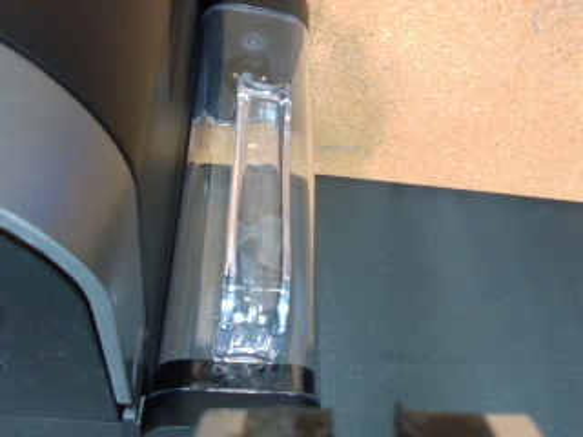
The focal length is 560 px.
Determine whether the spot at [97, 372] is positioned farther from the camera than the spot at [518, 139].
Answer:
No
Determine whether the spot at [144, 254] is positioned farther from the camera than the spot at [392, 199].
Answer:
No
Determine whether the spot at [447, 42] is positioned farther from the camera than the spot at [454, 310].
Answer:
No
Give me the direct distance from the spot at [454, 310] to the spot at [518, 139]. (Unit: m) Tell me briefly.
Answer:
About 0.175 m.
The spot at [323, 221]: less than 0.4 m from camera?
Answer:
No
